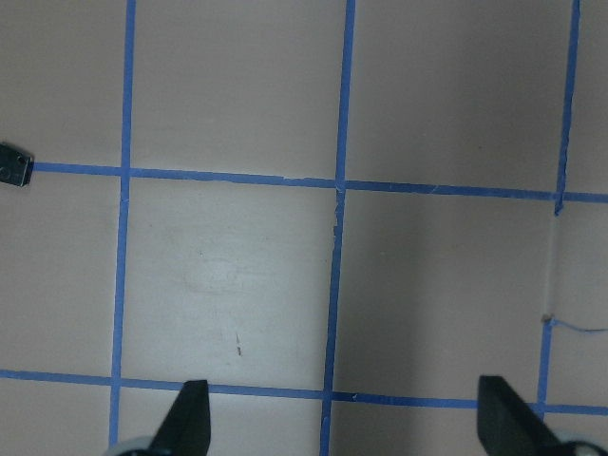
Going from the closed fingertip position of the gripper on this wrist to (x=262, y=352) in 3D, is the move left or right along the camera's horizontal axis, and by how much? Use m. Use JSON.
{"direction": "left", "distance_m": 0.062}

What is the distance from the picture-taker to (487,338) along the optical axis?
0.495 metres

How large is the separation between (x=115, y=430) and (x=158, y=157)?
1.042ft

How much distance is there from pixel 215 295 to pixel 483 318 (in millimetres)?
302

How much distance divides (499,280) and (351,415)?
0.226 m

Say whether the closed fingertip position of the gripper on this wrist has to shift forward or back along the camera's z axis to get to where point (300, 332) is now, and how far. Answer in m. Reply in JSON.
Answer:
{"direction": "forward", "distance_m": 0.338}

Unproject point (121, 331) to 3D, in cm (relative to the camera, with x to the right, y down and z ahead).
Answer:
(-21.1, 11.5, 50.1)

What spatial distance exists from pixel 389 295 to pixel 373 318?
31 millimetres

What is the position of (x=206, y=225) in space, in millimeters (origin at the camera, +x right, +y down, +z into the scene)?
(-112, -5, 494)

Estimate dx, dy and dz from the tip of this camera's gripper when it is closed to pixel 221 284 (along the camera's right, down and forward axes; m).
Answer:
(-0.108, 0.004, 0.336)

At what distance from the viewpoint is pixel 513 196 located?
1.597 feet

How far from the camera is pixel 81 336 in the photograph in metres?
0.502

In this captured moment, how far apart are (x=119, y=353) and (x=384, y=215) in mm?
339

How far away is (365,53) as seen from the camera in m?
0.482

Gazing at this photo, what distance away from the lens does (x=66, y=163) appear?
49.3 cm

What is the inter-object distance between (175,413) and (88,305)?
0.433 metres

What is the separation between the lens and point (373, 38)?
0.482 m

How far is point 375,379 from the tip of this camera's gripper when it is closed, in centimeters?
36.3

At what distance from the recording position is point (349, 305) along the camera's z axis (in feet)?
1.627

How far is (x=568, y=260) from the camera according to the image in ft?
1.608

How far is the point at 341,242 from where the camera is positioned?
0.493 meters

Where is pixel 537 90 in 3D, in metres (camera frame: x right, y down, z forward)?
(0.252, -0.152, 0.481)
